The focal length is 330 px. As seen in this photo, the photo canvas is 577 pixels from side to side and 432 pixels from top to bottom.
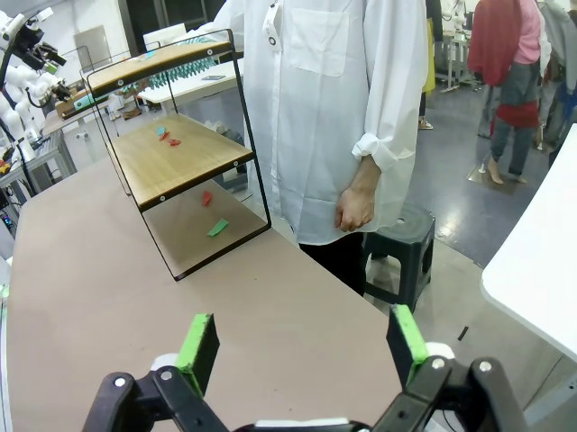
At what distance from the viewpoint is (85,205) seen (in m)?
0.803

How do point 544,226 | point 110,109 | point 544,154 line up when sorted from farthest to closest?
point 110,109 → point 544,154 → point 544,226

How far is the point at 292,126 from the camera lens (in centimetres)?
70.9

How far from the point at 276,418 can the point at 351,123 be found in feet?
1.822

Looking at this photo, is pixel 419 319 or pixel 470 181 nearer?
pixel 419 319

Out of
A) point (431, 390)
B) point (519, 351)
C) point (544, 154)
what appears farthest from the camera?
point (544, 154)

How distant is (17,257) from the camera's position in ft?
2.149

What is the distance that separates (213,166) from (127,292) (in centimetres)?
27.5

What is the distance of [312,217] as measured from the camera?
0.794 m

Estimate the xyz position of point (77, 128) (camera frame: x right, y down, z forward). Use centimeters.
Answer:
(-293.6, -133.8, 370.5)

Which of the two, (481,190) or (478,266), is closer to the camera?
(478,266)

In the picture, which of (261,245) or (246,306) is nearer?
(246,306)

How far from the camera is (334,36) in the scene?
0.537 metres

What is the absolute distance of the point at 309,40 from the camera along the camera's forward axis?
1.846 feet

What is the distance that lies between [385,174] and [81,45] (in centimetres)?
581.1

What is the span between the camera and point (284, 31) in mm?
590

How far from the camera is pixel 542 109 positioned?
218.4cm

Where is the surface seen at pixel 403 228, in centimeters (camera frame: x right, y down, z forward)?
(44.6, 1.5, 121.6)

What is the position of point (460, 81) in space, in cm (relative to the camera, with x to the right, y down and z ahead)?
(242.2, -203.0, 385.1)

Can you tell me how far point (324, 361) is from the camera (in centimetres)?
39.1

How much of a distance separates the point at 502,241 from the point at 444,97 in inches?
106.10

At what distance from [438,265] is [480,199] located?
77.8 centimetres

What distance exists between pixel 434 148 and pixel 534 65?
48.29 inches
